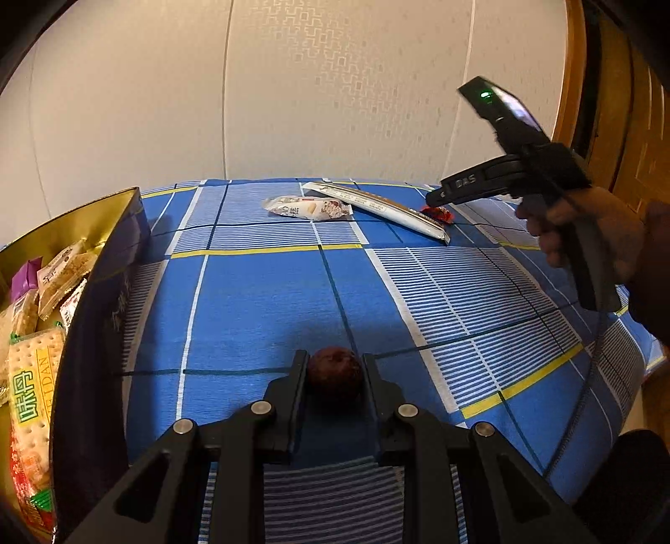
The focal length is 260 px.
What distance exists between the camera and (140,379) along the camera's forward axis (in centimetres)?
10.5

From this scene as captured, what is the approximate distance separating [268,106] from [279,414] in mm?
385

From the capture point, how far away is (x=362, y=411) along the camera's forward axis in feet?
0.372

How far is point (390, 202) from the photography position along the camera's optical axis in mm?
266

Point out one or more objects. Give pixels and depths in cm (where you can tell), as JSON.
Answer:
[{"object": "gold-lined snack box", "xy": [84, 293]}, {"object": "small dark red round snack", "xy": [335, 373], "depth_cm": 9.6}, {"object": "candy", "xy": [440, 214], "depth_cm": 28.1}, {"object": "blue checked cloth", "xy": [260, 301], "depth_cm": 15.9}]

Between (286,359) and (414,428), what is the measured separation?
3.22 inches

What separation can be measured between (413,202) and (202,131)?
32.2cm

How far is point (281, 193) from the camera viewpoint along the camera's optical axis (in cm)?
29.1

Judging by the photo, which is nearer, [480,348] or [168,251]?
[480,348]

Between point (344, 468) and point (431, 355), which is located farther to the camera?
point (431, 355)

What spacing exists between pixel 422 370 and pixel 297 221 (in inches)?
7.05

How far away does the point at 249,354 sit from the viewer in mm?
130

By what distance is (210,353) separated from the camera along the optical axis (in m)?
0.126

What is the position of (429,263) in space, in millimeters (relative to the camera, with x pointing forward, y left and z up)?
(212, -85, 24)

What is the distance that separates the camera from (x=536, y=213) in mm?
155

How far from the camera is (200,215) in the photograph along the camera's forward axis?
0.784 ft

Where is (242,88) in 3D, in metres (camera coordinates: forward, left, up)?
(0.263, 0.129, 0.288)

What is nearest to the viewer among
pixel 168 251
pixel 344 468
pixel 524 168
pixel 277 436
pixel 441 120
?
pixel 277 436
